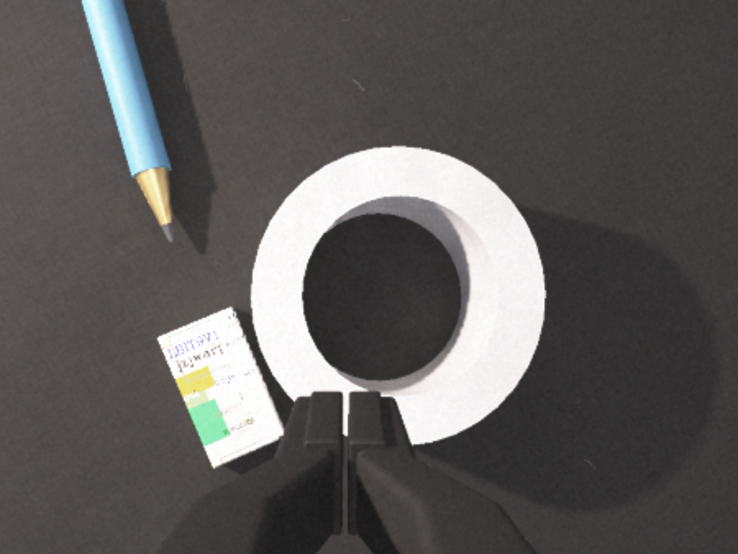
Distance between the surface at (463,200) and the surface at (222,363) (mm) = 119
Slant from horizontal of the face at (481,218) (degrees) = 1
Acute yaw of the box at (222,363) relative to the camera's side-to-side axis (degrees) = 67
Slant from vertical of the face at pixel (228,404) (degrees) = 90
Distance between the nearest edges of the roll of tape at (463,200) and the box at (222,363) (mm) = 6
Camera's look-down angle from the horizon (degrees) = 81
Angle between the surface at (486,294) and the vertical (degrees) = 0
